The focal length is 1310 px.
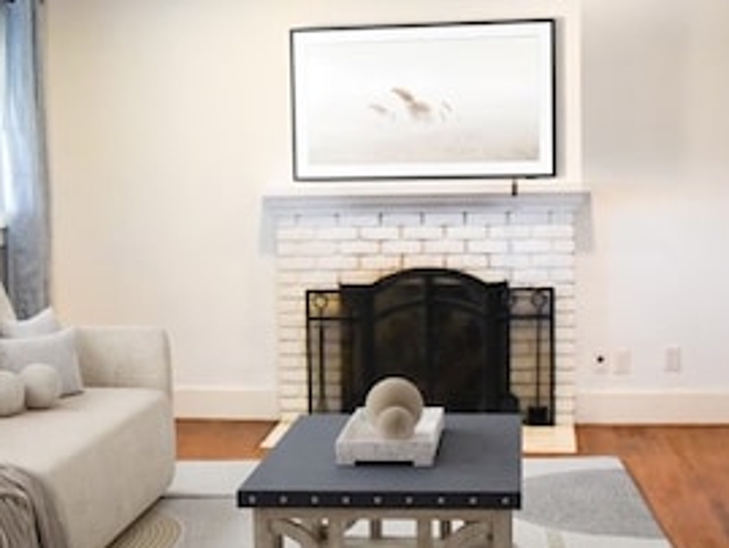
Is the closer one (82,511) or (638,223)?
(82,511)

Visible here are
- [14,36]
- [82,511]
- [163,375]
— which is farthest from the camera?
[14,36]

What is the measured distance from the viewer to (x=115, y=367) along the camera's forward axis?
5.24m

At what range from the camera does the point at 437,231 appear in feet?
21.5

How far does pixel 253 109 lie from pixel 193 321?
1.14m

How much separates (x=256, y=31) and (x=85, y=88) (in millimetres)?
963

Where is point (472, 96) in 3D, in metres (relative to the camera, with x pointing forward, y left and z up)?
(6.48, -0.54, 0.88)

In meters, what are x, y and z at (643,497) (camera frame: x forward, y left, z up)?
(5.17, -1.10, -0.88)

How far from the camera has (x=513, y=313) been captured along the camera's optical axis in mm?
6527

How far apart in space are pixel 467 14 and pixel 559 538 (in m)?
2.90

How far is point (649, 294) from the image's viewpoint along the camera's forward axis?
21.5 feet

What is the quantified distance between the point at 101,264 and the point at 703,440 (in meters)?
3.19

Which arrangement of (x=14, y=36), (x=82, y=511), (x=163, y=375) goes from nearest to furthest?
(x=82, y=511), (x=163, y=375), (x=14, y=36)

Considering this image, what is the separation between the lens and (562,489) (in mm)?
5271

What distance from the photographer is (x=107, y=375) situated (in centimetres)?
524

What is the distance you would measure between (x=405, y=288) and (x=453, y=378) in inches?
19.9

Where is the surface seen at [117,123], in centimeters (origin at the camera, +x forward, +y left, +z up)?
(686, 128, 78)

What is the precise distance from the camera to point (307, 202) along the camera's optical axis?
6614mm

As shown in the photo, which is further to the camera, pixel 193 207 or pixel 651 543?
pixel 193 207

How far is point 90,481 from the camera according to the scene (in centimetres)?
427

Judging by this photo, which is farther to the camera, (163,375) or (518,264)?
(518,264)

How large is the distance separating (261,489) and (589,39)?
3.73 metres

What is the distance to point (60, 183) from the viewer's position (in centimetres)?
694
